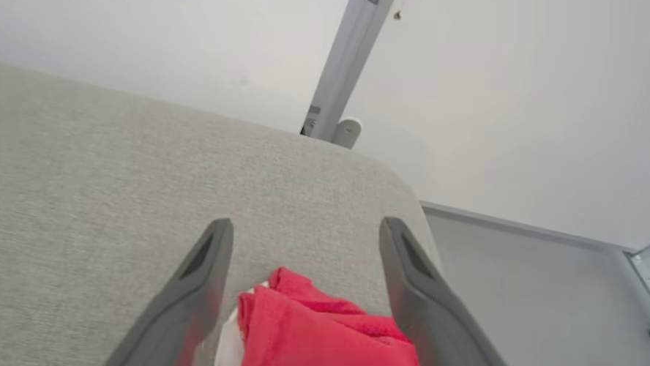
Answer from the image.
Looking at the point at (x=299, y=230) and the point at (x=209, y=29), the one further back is the point at (x=209, y=29).
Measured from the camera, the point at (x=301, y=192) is 36.4 centimetres away.
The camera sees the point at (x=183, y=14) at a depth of 41.5 centimetres.
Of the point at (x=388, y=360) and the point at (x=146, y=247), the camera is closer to the point at (x=388, y=360).
